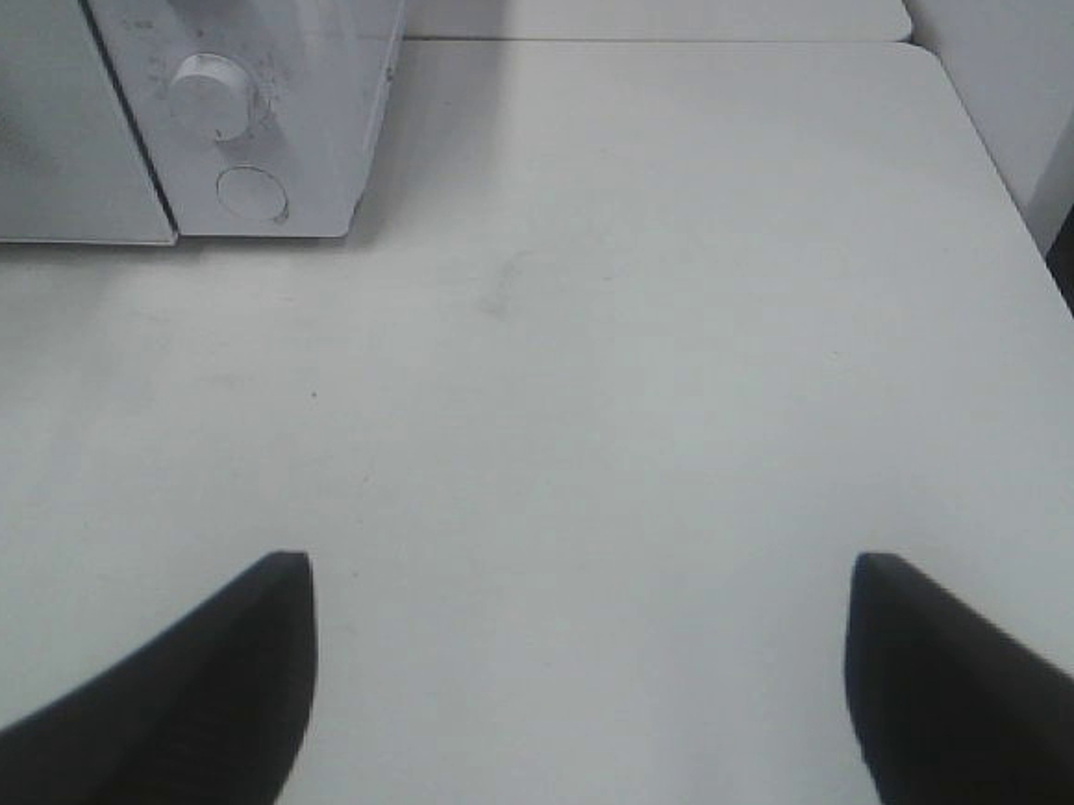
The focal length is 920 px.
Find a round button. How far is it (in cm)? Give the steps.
Location: (212, 87)
Edge pixels: (196, 134), (233, 62)
Span in the image = √((233 − 196)² + (134 − 62)²) = 81 px
Actual span ≈ 4.0 cm
Distance from the camera = focal length × actual span ÷ span in the image = 920 × 4.0 ÷ 81 = 45.4 cm
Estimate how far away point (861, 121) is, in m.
0.627
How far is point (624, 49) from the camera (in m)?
0.686
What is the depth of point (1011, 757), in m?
0.083
